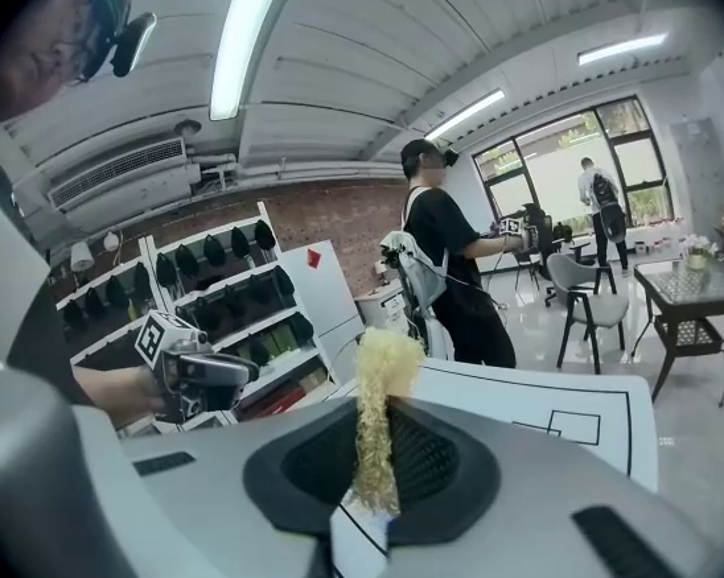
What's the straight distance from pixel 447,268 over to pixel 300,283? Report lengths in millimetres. About 1377 millimetres.
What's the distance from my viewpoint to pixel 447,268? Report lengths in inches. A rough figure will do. About 31 inches.
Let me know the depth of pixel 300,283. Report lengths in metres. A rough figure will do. About 1.81 metres.
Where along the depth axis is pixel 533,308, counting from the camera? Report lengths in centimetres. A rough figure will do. About 192 centimetres.
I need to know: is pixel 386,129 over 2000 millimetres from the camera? Yes.
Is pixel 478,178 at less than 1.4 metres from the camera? No.
